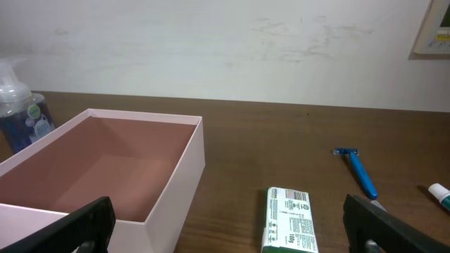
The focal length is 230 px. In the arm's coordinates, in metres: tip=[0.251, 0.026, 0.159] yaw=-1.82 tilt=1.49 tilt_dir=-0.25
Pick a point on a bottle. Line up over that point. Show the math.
Bottle: at (27, 124)
Going straight down, the gripper lands: below the image
Offset right in the image ≈ -0.328 m
Offset up in the image ≈ 0.260 m
Image right, in the arm's axes = (cos(yaw), sin(yaw)) = (cos(-1.82), sin(-1.82)) = (-0.247, -0.969)
Image up, in the arm's axes = (-sin(yaw), cos(yaw)) = (0.969, -0.247)
Move = offset right × image right + offset up × image up = -0.328 × (-0.247, -0.969) + 0.260 × (0.969, -0.247) = (0.333, 0.254) m
New position = tip + move = (0.251, 0.026) + (0.333, 0.254) = (0.584, 0.280) m
Distance to move = √(0.333² + 0.254²) = 0.419 m
Lined up to begin with (within 0.02 m)? 0.419 ≥ 0.02, so no
